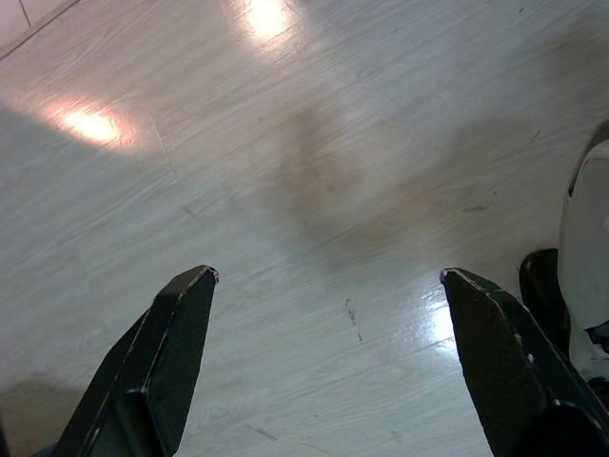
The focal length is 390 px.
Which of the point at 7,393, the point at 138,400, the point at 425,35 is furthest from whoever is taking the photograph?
the point at 7,393

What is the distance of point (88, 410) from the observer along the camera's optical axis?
2.49 inches

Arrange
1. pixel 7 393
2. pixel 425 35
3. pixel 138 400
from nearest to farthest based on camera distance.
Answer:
pixel 138 400
pixel 425 35
pixel 7 393

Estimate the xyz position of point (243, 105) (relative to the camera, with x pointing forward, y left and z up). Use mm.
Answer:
(623, 104, 197)

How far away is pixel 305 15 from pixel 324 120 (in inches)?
6.41

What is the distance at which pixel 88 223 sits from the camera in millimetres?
727

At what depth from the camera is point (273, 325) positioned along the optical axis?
64.0 centimetres

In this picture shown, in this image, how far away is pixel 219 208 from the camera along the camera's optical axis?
25.32 inches

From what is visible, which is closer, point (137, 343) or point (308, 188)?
point (137, 343)

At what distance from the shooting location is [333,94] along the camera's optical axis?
23.13 inches

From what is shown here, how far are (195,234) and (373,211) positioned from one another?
30.2 centimetres

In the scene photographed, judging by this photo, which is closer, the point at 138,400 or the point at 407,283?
the point at 138,400

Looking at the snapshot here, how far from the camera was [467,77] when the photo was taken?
21.37 inches

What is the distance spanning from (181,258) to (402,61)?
0.476 metres

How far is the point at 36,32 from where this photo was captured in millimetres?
719

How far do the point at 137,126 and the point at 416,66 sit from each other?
1.558ft

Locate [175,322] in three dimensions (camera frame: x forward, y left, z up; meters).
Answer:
(0.079, 0.027, -0.020)

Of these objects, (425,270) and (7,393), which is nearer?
(425,270)

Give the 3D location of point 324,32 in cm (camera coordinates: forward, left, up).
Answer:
(58.5, -2.5, 29.5)

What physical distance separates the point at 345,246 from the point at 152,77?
0.437 meters

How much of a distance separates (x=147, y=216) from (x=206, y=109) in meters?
0.215

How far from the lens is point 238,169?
0.632 m

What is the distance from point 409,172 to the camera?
1.861ft
